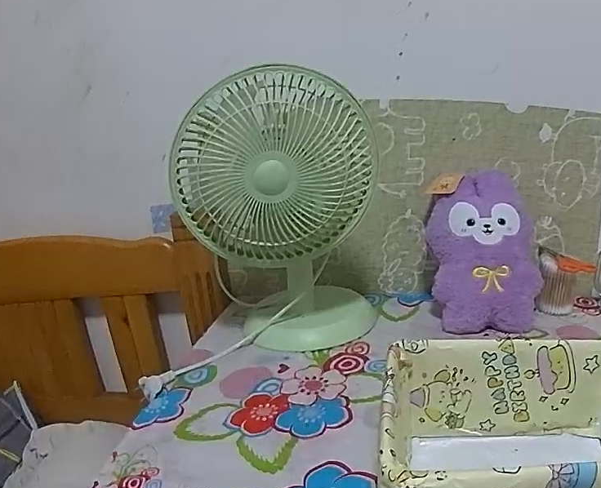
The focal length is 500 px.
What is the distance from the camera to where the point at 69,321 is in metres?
0.849

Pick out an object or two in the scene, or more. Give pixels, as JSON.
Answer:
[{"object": "box", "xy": [533, 459]}]

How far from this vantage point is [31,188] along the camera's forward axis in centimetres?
82.5

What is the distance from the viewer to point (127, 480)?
381mm

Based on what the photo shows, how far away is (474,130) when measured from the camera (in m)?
0.661

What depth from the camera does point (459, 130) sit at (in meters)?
0.665

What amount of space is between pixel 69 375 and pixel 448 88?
825 millimetres

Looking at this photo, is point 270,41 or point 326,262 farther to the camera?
point 326,262

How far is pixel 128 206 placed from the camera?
0.793m

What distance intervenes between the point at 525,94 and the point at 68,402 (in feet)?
3.177

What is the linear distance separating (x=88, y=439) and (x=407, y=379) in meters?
0.460

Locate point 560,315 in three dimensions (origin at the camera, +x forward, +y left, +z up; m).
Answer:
(0.610, -0.350, -0.090)

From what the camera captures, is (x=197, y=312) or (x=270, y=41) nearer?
(x=270, y=41)

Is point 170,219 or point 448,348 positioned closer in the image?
point 448,348

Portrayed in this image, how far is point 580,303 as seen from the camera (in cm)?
64.6

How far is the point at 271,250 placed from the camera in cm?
54.1

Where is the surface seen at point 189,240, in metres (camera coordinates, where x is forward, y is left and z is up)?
(0.740, 0.165, 0.010)

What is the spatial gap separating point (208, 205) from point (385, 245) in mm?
303
